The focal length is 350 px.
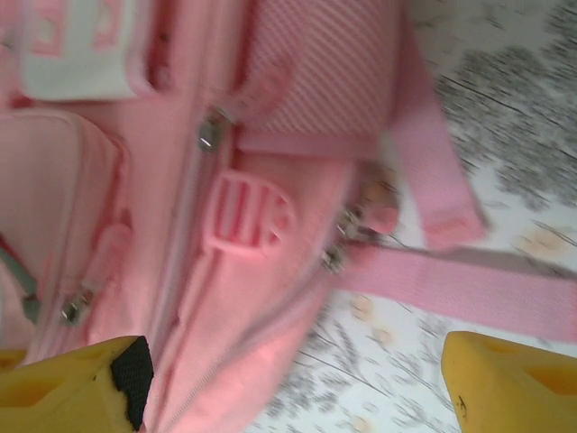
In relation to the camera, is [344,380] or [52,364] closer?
[52,364]

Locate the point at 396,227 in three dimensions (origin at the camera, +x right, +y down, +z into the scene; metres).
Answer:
(0.053, 0.006, 0.178)

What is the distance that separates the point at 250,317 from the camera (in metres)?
0.152

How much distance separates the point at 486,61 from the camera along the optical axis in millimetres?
152

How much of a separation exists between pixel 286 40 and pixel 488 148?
9.8 cm

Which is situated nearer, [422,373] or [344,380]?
[422,373]

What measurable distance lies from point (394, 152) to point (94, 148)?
0.142 metres

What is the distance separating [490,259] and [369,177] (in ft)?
0.225

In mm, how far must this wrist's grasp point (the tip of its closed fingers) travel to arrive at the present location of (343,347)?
115

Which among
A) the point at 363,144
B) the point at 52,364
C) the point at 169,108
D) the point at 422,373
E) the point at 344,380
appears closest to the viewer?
the point at 52,364

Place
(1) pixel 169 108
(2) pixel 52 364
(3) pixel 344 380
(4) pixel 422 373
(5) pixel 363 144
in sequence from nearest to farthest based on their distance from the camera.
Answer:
1. (2) pixel 52 364
2. (5) pixel 363 144
3. (1) pixel 169 108
4. (4) pixel 422 373
5. (3) pixel 344 380

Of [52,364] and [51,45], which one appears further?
[51,45]

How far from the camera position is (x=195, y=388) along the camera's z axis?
0.524ft

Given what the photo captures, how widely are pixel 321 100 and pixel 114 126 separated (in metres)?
0.107

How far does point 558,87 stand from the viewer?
13.8cm

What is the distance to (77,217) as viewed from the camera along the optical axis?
0.154m

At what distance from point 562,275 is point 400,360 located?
83mm

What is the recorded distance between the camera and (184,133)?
0.148m

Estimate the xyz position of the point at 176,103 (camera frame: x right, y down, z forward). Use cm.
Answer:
(-4.9, -4.9, 15.1)

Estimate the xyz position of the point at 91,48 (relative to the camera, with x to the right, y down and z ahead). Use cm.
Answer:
(-9.4, -7.9, 16.4)

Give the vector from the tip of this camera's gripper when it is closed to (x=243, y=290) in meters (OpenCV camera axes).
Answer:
(-0.021, -0.004, 0.058)

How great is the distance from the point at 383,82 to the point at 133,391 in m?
0.128

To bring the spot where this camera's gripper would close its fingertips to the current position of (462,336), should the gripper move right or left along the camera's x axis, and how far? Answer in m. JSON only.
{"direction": "right", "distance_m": 0.040}

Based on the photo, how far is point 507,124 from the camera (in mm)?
149

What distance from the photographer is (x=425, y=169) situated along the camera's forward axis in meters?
0.168

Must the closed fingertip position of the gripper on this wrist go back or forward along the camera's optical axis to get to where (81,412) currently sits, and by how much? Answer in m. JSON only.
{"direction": "back", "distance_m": 0.027}

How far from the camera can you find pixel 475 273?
159mm
